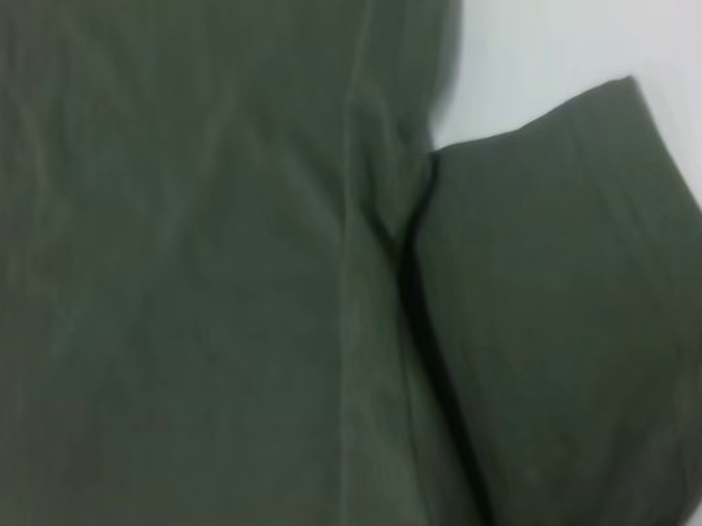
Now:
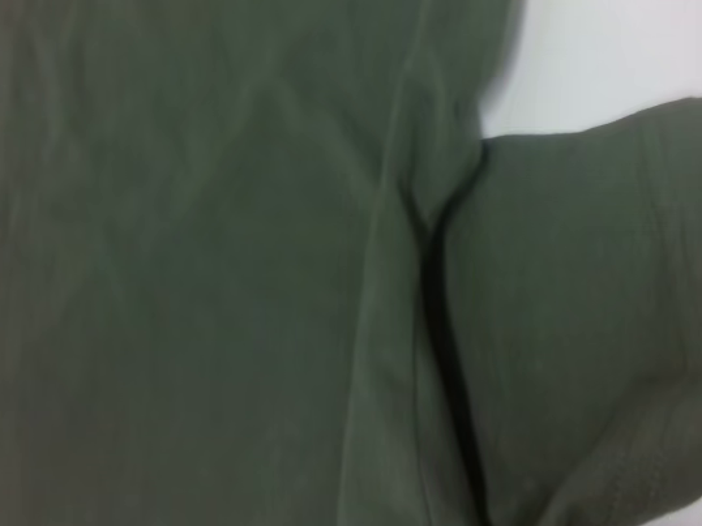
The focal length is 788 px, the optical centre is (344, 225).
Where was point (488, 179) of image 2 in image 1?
[442, 190]
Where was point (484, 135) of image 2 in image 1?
[434, 147]
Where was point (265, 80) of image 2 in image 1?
[230, 121]
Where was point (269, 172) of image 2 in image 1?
[243, 209]
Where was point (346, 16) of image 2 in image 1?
[297, 51]
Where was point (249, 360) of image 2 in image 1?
[245, 391]
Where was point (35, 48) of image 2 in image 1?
[19, 119]
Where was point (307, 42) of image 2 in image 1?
[264, 80]
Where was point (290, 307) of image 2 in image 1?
[276, 335]
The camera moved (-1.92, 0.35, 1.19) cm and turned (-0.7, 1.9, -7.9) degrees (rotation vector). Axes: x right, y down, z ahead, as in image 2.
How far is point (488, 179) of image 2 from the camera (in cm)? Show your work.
In image 1: (442, 190)
Lens distortion: small
With the camera's turn undone = (442, 190) rotated by (0.7, -1.9, 7.9) degrees = (420, 192)
Disparity in x = 420 − 488 = -68 px
Pixels from centre = 420 − 344 = 76 px
Depth = (focal length × move right − pixels from centre × move ahead) ÷ disparity = (788 × (-1.92) − 76 × 1.19) ÷ (-68) = (-1512.96 − 90.44) ÷ (-68) = -1603.4 ÷ (-68) = 23.6 cm
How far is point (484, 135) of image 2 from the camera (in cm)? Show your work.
In image 1: (434, 147)
Lens distortion: small
With the camera's turn undone = (434, 147) rotated by (0.7, -1.9, 7.9) degrees = (418, 149)
Disparity in x = 418 − 484 = -66 px
Pixels from centre = 418 − 344 = 74 px
Depth = (focal length × move right − pixels from centre × move ahead) ÷ disparity = (788 × (-1.92) − 74 × 1.19) ÷ (-66) = (-1512.96 − 88.06) ÷ (-66) = -1601.02 ÷ (-66) = 24.3 cm
